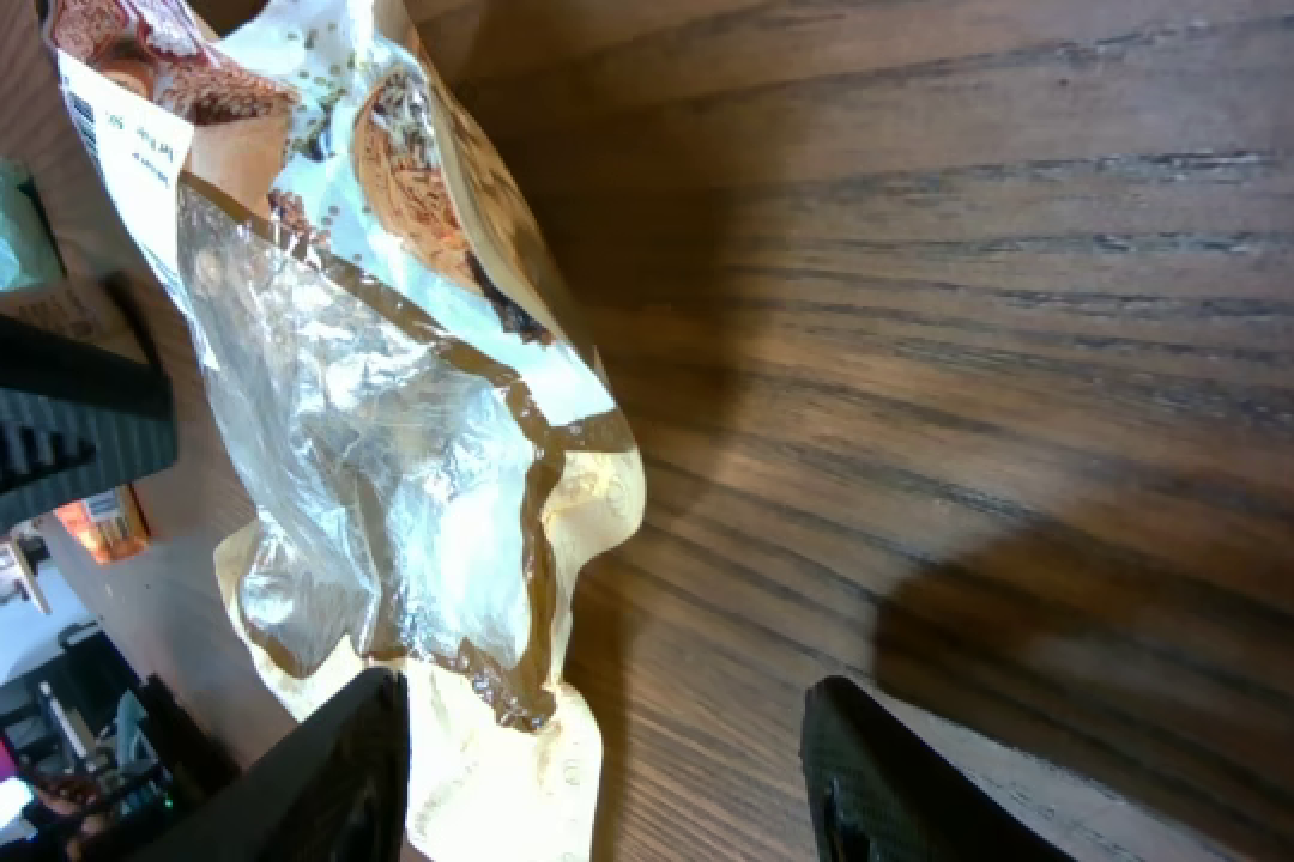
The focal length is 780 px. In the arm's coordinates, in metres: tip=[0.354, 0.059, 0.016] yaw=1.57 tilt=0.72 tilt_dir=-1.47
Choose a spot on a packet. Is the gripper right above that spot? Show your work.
Packet: pixel (427, 439)
Spot straight below the gripper: (746, 604)
Gap right in the picture ≈ -0.044 m
Gap up in the picture ≈ 0.020 m
Picture right, in the arm's axes = (cos(yaw), sin(yaw)) = (cos(1.57), sin(1.57)) = (0.001, 1.000)
Picture up, in the arm's axes = (-sin(yaw), cos(yaw)) = (-1.000, 0.001)
Move = gap right × picture right + gap up × picture up = -0.044 × (0.001, 1.000) + 0.020 × (-1.000, 0.001) = (-0.020, -0.044) m
Goal = tip + move = (0.354, 0.059) + (-0.020, -0.044) = (0.334, 0.015) m
Distance to move = √((-0.020)² + (-0.044)²) = 0.048 m
Lined up (within 0.02 m)? 0.048 ≥ 0.02, so no
